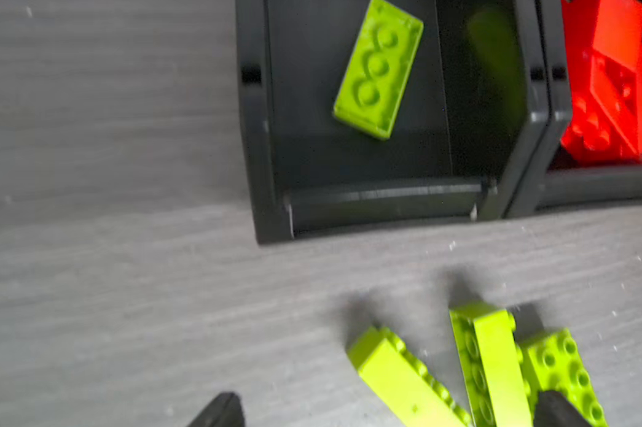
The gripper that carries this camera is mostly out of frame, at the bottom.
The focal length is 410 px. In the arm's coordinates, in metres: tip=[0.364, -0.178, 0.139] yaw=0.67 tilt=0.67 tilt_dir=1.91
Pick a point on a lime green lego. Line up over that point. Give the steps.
Lime green lego: pixel (375, 72)
Spot straight below the gripper: (317, 329)
Error right in the picture: about 0.025 m
Error up in the picture: about 0.125 m
Picture right, in the arm's axes = (cos(yaw), sin(yaw)) = (cos(0.67), sin(0.67)) = (0.784, 0.621)
Picture up, in the arm's axes = (-sin(yaw), cos(yaw)) = (-0.621, 0.784)
Move = error right * picture right + error up * picture up = 0.025 * (0.784, 0.621) + 0.125 * (-0.621, 0.784) = (-0.058, 0.114) m
Target = tip + move = (0.364, -0.178) + (-0.058, 0.114) = (0.306, -0.064) m
Length of the move = sqrt((-0.058)^2 + 0.114^2) = 0.128 m
Lined up before the move (within 0.02 m)? 0.128 >= 0.02, so no
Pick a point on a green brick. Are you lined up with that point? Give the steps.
Green brick: pixel (555, 372)
Spot straight below the gripper: (317, 329)
Error right in the picture: about 0.122 m
Error up in the picture: about -0.021 m
Picture right, in the arm's axes = (cos(yaw), sin(yaw)) = (cos(0.67), sin(0.67)) = (0.784, 0.621)
Picture up, in the arm's axes = (-sin(yaw), cos(yaw)) = (-0.621, 0.784)
Move = error right * picture right + error up * picture up = 0.122 * (0.784, 0.621) + (-0.021) * (-0.621, 0.784) = (0.109, 0.059) m
Target = tip + move = (0.364, -0.178) + (0.109, 0.059) = (0.473, -0.119) m
Length of the move = sqrt(0.109^2 + 0.059^2) = 0.124 m
Lined up (within 0.02 m)? 0.124 >= 0.02, so no
